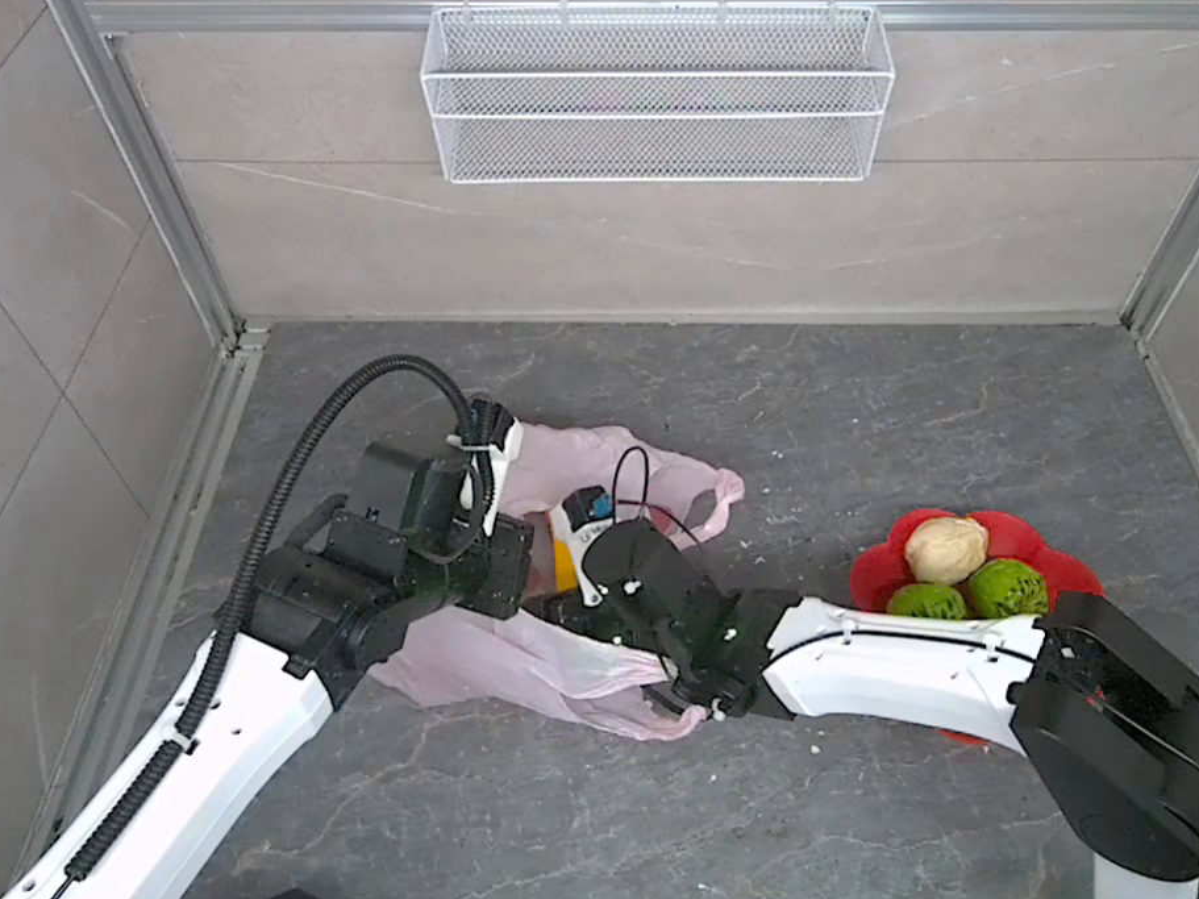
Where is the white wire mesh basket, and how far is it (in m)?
(498, 111), 0.955 m
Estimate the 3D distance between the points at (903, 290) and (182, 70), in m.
0.877
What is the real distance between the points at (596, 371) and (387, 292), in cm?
30.0
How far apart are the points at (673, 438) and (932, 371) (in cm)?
34.1
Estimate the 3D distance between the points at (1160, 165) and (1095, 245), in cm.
12.3
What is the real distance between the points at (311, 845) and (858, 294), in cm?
87.5
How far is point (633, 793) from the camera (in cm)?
86.0
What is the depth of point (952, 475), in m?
1.086
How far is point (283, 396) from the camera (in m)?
1.161
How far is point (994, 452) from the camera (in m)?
1.111
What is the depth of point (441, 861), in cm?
82.3
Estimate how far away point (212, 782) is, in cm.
45.2
